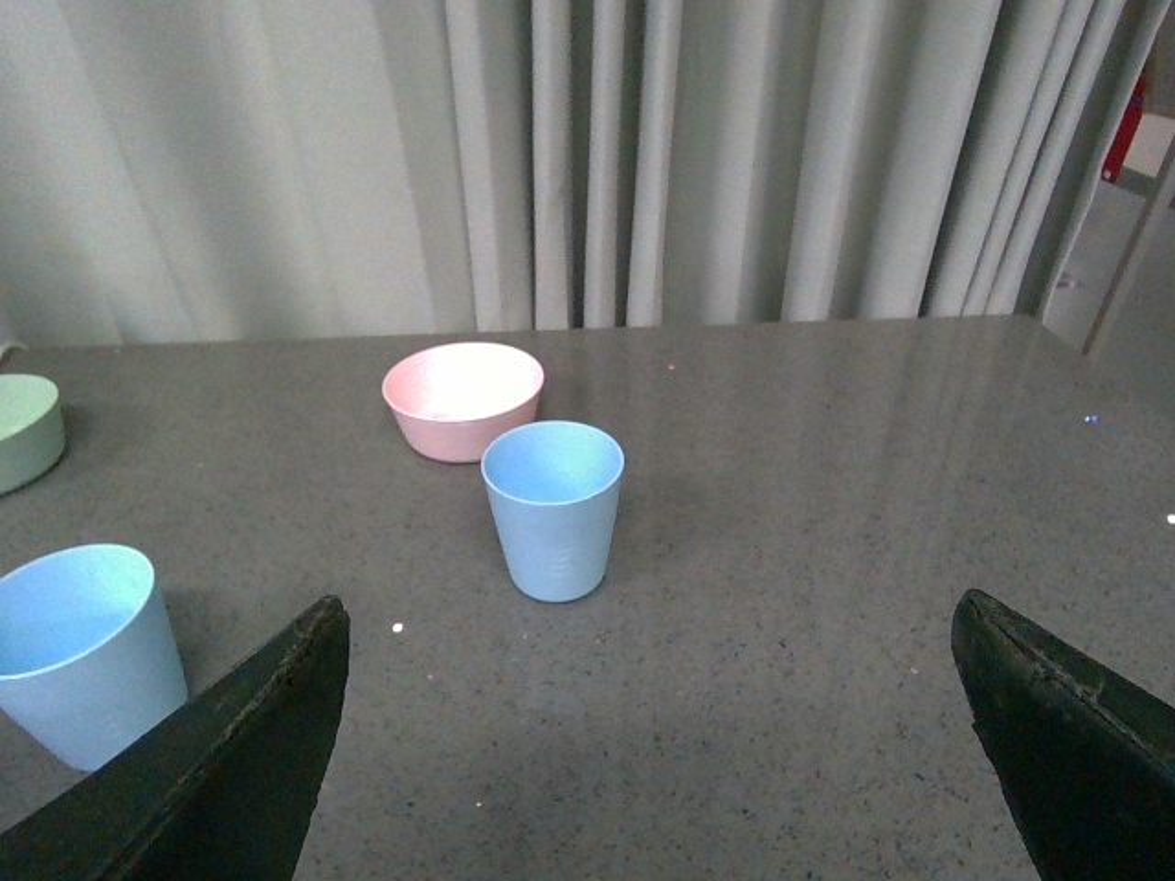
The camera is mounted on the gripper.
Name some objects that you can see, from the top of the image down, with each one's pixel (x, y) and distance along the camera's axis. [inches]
- pink bowl: [450, 401], 23.8 in
- light green bowl: [32, 426], 20.4 in
- light blue cup: [553, 487], 17.2 in
- light blue cup: [90, 663], 11.8 in

